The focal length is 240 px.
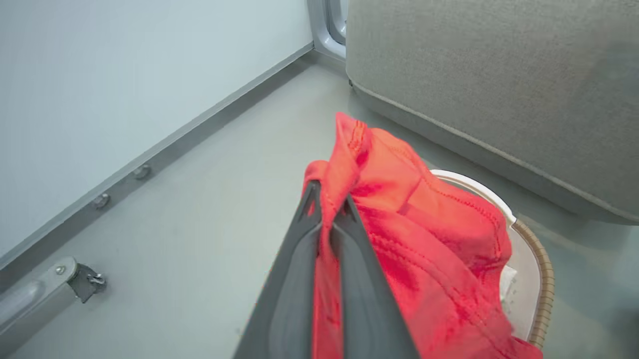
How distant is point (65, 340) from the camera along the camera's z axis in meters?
0.36

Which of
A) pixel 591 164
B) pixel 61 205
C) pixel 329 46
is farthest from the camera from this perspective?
pixel 329 46

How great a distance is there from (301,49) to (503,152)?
0.57 meters

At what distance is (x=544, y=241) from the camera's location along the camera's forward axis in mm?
376

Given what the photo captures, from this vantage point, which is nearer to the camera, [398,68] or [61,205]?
[398,68]

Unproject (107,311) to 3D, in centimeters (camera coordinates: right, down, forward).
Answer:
(-34.2, 19.5, 37.8)

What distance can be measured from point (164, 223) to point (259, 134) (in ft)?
0.87

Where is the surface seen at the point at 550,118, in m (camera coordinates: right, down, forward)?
(0.286, -0.090, 0.292)

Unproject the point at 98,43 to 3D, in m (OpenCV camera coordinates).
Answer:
(-0.359, -0.241, 0.374)

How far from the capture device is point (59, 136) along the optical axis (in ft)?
1.34

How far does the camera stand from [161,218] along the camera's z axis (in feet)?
1.52

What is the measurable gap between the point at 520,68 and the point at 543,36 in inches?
1.49

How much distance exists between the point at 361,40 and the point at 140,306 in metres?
0.57

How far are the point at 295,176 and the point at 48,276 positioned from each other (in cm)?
44.8

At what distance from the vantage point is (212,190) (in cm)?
48.8

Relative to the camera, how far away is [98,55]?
38.3 cm

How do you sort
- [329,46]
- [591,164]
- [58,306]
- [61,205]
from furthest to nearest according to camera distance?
[329,46], [61,205], [58,306], [591,164]

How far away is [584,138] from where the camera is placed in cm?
27.9

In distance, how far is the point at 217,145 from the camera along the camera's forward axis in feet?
1.80

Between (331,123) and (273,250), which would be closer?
(273,250)

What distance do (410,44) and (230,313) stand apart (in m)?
0.49

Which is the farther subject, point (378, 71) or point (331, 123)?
point (331, 123)

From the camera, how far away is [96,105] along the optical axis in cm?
42.3
